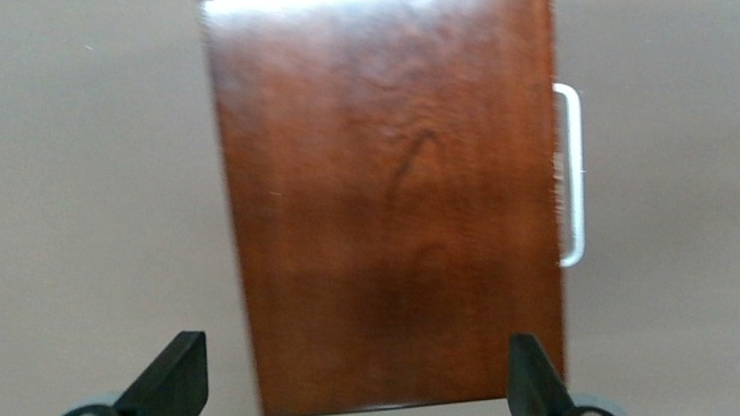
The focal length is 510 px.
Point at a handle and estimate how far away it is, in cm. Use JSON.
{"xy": [569, 135], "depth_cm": 60.2}
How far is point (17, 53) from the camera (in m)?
0.57
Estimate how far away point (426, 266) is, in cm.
40.4
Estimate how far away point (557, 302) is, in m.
0.41
